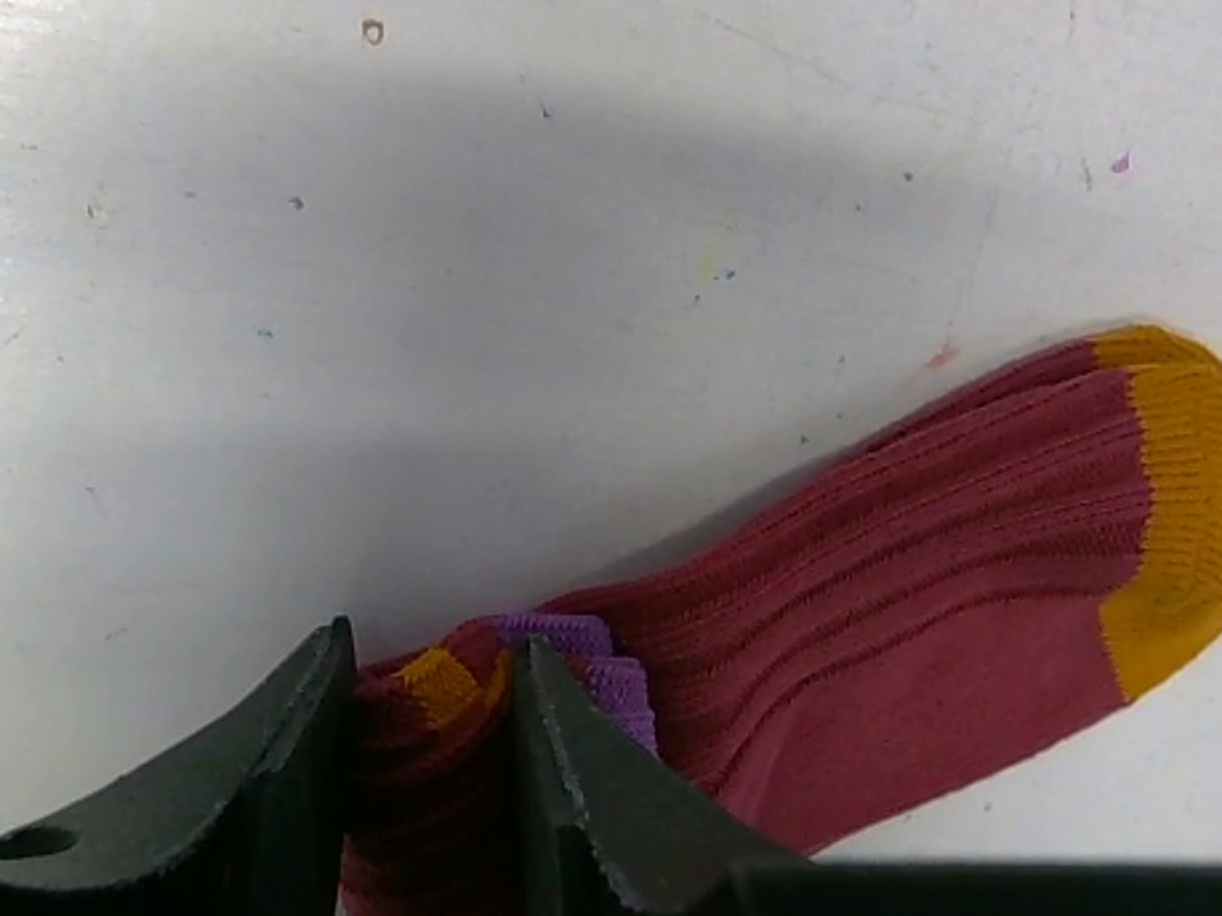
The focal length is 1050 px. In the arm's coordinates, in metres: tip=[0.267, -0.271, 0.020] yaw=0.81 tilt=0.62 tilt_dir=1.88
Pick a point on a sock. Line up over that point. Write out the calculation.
Sock: pixel (453, 872)
Spot straight below the gripper: (433, 655)
Gap right in the image ≈ -0.003 m
Gap up in the image ≈ -0.021 m
Image right, in the arm's axes = (cos(yaw), sin(yaw)) = (cos(0.81), sin(0.81)) = (0.689, 0.724)
Image up, in the arm's axes = (-sin(yaw), cos(yaw)) = (-0.724, 0.689)
Move = gap right * image right + gap up * image up = -0.003 * (0.689, 0.724) + (-0.021) * (-0.724, 0.689) = (0.013, -0.017) m
New position = tip + move = (0.267, -0.271) + (0.013, -0.017) = (0.280, -0.288) m
Distance to move = sqrt(0.013^2 + (-0.017)^2) = 0.021 m
Lined up before moving (within 0.02 m)? 0.021 >= 0.02, so no
